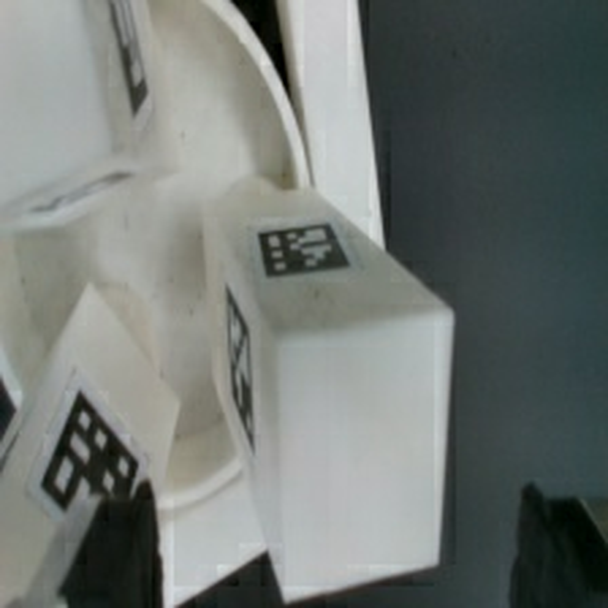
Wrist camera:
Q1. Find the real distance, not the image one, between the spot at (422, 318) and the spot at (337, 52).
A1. 7 cm

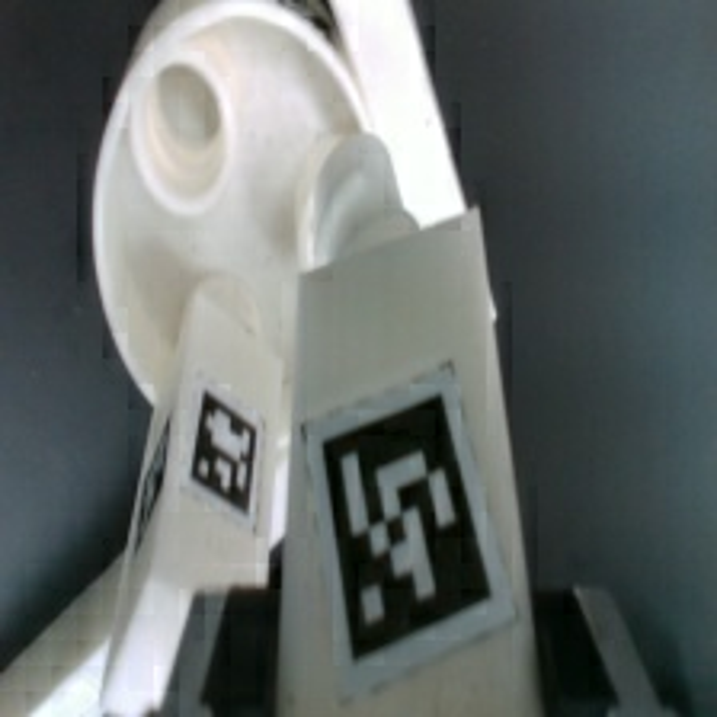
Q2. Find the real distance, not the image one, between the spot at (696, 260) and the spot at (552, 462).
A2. 9 cm

